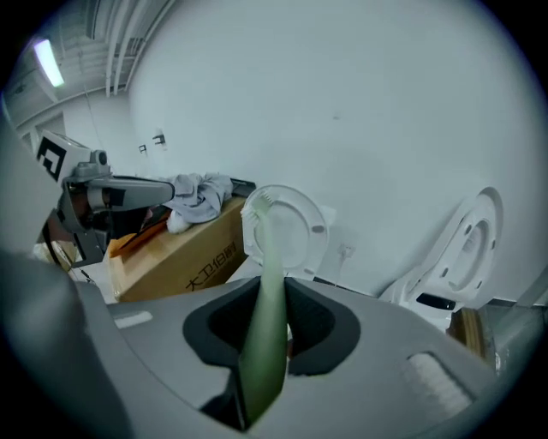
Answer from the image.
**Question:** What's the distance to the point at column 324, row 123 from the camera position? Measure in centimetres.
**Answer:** 41.5 centimeters

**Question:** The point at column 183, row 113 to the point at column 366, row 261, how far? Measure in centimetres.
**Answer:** 159.4 centimeters

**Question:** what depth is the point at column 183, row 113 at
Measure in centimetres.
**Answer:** 71.3 centimeters

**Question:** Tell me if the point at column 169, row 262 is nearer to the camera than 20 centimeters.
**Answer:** no

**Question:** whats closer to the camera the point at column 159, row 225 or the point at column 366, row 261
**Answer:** the point at column 159, row 225

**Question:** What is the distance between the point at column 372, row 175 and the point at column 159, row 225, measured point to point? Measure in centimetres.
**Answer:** 88.9 centimeters

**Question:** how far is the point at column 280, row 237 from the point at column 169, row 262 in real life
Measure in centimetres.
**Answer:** 43.4 centimeters

